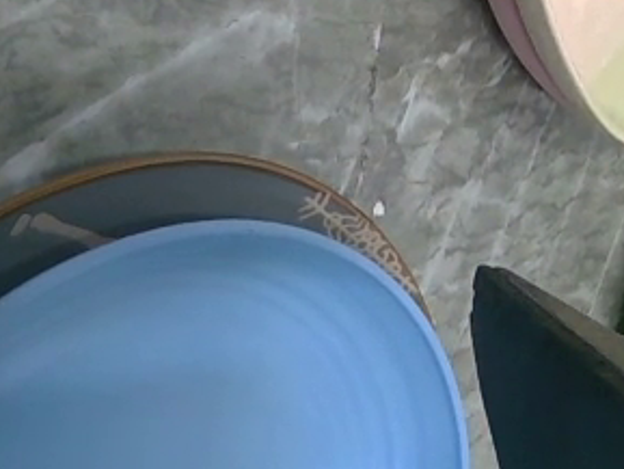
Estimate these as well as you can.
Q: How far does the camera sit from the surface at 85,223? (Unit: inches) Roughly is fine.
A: Around 8 inches.
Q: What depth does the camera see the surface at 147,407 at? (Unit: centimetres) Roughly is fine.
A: It's roughly 22 centimetres from the lens.
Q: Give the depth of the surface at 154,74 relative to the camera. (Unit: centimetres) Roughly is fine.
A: The surface at 154,74 sits about 22 centimetres away.
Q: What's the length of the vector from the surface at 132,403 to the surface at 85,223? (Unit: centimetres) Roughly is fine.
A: 5 centimetres
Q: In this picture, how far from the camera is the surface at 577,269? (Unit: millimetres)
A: It's 360 millimetres away.
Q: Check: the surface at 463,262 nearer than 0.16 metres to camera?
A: no
